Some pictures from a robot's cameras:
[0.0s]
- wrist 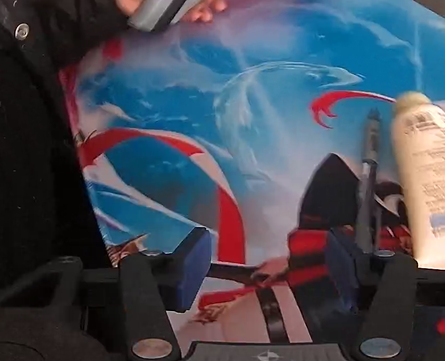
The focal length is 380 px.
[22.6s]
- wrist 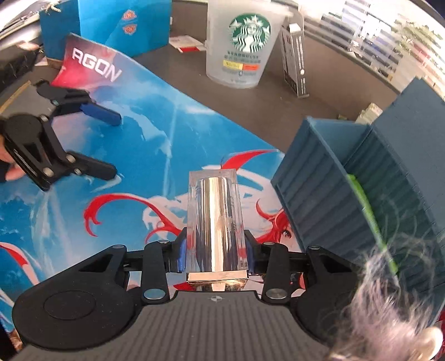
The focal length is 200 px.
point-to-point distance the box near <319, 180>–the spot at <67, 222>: 0.24 metres.
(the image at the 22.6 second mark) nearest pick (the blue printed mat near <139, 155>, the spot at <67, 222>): The spot at <67, 222>.
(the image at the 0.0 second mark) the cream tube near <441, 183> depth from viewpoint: 0.19 metres.
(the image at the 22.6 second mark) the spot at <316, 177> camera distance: 0.16 metres.
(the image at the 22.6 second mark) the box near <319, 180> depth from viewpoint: 0.16 metres.
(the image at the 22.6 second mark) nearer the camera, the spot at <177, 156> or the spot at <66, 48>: The spot at <177, 156>.
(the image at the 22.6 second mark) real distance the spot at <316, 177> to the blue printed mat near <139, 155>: 0.19 metres.
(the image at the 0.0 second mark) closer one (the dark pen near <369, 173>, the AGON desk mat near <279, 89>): The dark pen.
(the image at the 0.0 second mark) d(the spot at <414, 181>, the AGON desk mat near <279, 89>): 0.15 metres.
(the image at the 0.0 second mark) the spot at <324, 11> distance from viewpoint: 0.40 metres.
